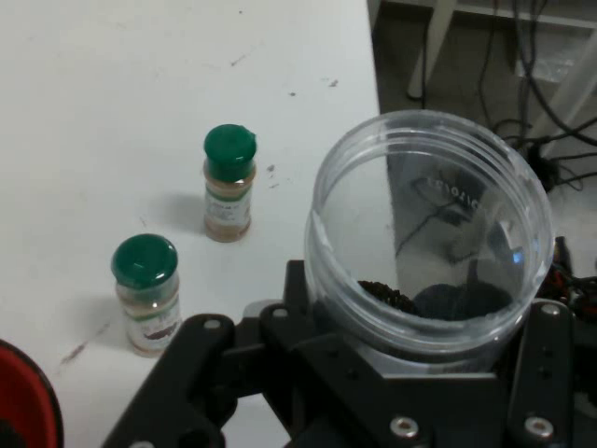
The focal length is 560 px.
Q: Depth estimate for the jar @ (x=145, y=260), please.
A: The distance from the camera to the jar @ (x=145, y=260) is 0.326 meters.
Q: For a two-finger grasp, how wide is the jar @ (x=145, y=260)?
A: The breadth of the jar @ (x=145, y=260) is about 0.035 meters.
